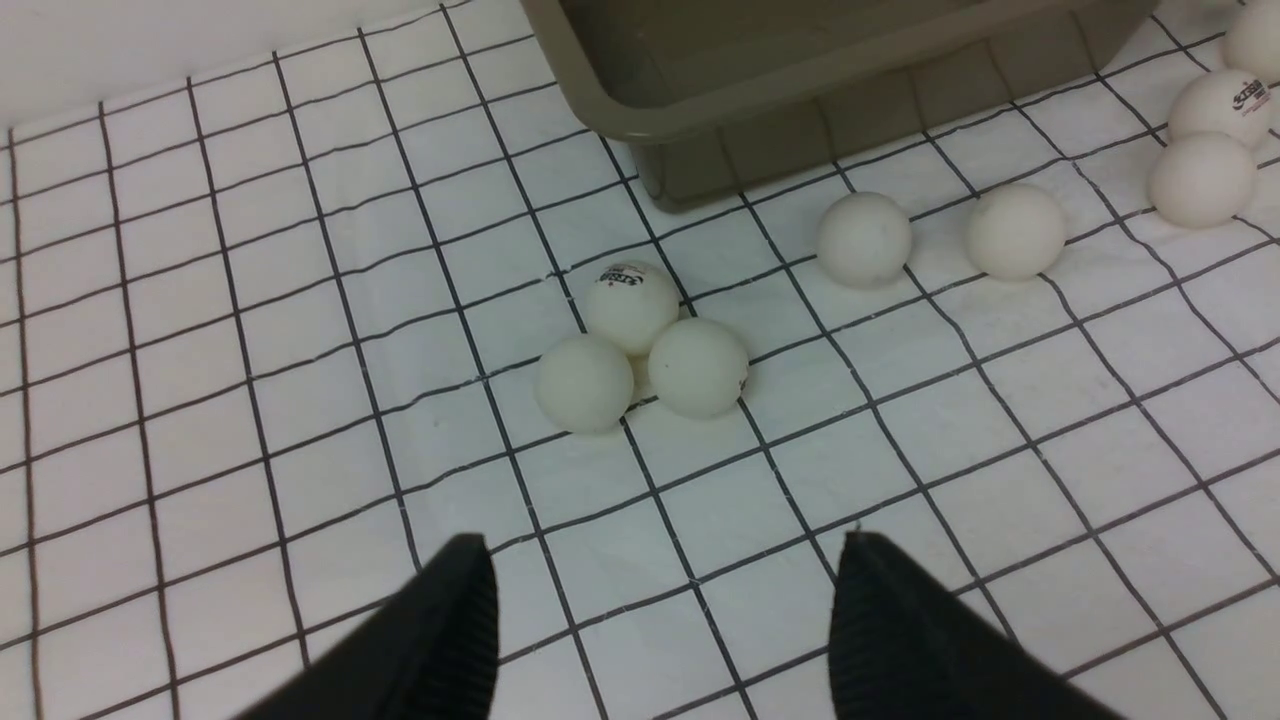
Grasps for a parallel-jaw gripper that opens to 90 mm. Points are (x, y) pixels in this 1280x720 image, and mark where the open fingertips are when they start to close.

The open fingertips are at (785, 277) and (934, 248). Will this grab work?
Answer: Yes

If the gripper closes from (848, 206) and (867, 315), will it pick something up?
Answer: No

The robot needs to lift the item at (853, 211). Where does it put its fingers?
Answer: [[795, 262], [918, 249]]

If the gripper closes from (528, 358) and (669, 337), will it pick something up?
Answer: No

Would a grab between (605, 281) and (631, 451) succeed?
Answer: Yes

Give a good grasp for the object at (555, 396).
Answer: [[570, 330], [752, 414]]

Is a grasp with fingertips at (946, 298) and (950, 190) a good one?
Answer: No

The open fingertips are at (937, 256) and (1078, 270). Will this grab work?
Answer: Yes

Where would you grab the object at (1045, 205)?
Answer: [[940, 224], [1079, 273]]

